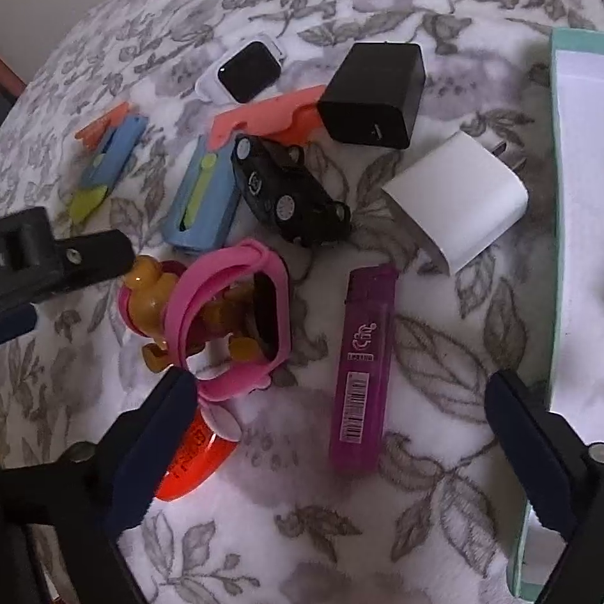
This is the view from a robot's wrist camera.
Question: If a cursor that belongs on the purple lighter sat on the white charger at (459, 201) instead, which way would it be off, left or right? Return JSON.
Answer: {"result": "right"}

Question: If something is placed just left of the white charger at (459, 201) in the picture, is it on the side of the white charger at (459, 201) that faces the pink watch? Return JSON.
Answer: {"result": "yes"}

Question: Which way in the image would the pink watch need to slide to cover the black charger at (376, 95), left or right? Return JSON.
Answer: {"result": "right"}

